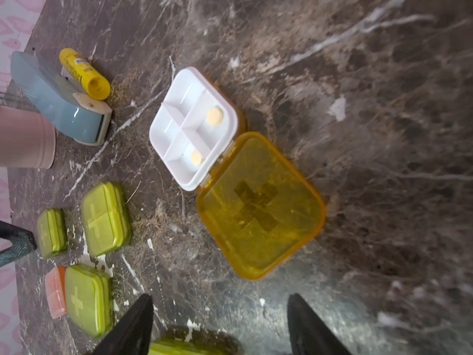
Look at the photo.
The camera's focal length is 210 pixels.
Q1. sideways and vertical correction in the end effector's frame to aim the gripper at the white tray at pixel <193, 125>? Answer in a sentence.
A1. The alignment correction needed for the white tray at pixel <193, 125> in the gripper's frame is 0.019 m left and 0.058 m up.

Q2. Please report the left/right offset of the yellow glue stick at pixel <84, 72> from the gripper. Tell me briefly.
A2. 0.152 m left, more or less.

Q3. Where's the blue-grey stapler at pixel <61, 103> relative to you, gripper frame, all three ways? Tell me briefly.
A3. 0.160 m left, 0.064 m up and 0.159 m forward, gripper frame.

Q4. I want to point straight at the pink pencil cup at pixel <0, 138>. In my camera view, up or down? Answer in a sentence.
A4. Move up in the image.

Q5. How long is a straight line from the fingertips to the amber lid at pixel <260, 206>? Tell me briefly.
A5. 0.063 m.

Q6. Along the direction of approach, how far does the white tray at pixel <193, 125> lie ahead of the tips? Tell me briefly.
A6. Roughly 0.087 m.

